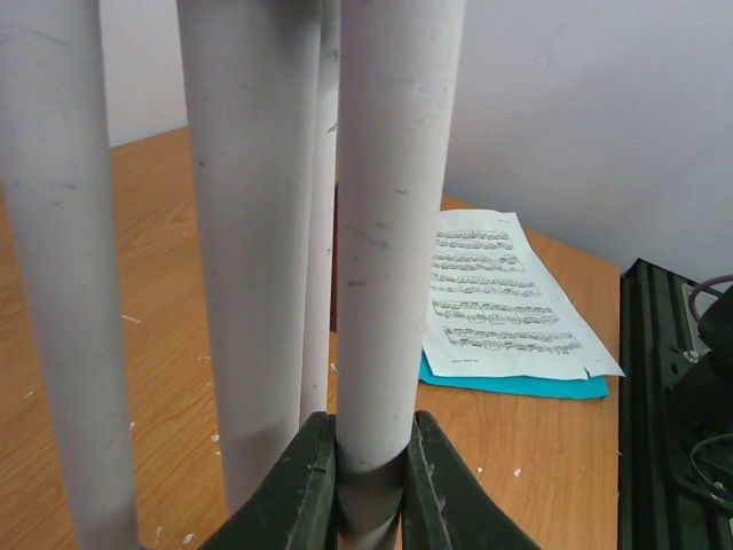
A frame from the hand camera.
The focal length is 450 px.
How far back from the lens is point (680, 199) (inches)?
roughly 24.4 in
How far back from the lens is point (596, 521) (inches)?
roughly 13.0 in
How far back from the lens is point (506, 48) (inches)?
roughly 24.9 in
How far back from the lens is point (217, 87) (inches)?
roughly 2.5 in
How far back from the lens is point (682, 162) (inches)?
roughly 23.6 in
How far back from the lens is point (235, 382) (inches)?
roughly 3.3 in
